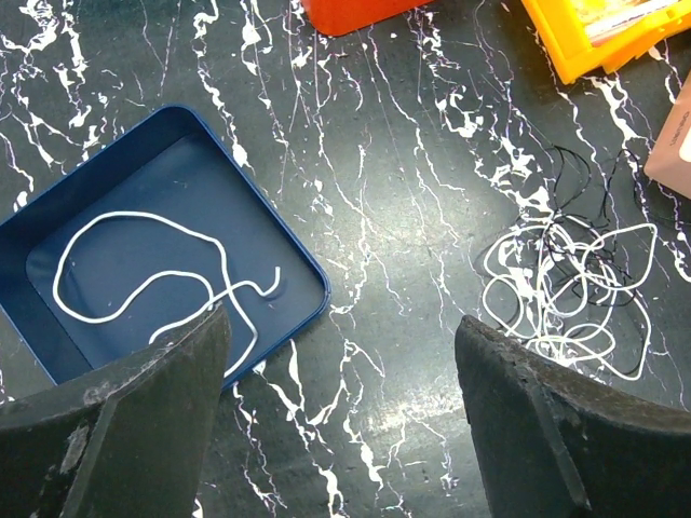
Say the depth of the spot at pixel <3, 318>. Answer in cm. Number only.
36.2
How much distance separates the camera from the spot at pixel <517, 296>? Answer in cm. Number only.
37.4
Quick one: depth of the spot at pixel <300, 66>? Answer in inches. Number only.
15.5
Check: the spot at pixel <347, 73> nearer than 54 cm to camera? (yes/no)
Yes
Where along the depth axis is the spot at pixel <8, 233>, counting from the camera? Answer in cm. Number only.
32.6
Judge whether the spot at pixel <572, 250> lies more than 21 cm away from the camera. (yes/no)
Yes
